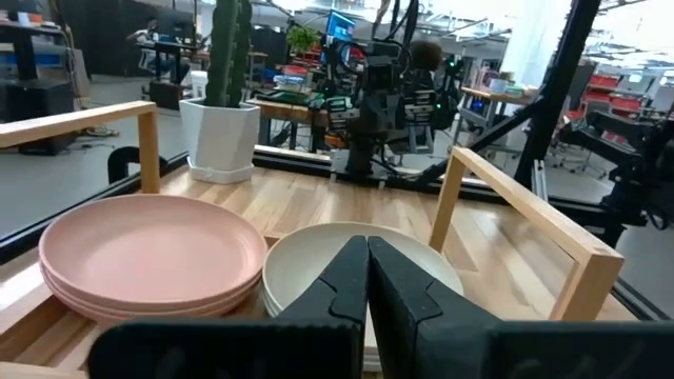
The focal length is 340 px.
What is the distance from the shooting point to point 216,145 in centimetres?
62.0

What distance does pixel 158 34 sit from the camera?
15.967 ft

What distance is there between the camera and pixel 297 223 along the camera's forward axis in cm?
54.1

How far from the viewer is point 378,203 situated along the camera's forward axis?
663 mm

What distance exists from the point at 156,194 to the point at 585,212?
807 mm

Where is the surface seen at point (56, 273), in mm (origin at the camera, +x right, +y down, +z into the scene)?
(-214, 61, 255)

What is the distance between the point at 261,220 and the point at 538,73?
16.604 feet

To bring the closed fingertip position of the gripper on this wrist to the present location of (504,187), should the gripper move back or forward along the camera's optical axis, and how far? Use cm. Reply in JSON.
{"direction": "forward", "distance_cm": 17.3}

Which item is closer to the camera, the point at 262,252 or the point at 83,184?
the point at 262,252

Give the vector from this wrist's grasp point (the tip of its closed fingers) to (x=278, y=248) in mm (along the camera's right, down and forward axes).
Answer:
(-75, 41, 253)

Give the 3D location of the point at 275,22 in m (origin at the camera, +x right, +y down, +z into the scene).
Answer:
(-0.889, -2.363, 4.729)

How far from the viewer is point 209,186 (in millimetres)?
626

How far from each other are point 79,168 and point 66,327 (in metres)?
3.075

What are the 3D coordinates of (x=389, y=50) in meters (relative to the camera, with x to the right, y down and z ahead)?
(0.089, -0.253, 0.604)

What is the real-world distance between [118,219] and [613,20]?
566.8 cm

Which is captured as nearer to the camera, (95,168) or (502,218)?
(502,218)

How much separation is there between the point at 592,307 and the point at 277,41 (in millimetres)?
5043

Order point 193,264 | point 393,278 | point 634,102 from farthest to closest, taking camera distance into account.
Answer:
point 634,102
point 193,264
point 393,278

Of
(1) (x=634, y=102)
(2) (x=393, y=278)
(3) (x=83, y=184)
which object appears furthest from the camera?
(1) (x=634, y=102)

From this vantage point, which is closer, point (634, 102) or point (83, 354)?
point (83, 354)

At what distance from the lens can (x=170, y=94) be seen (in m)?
4.909

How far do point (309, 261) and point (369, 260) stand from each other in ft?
1.045

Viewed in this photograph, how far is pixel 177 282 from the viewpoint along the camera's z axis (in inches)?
12.78

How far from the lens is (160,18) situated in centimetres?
481.8

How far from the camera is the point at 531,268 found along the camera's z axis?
50.5cm

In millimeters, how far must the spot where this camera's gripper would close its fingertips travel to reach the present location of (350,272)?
33

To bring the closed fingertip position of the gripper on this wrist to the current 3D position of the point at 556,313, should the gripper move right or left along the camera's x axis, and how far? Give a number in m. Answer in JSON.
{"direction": "right", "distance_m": 0.123}
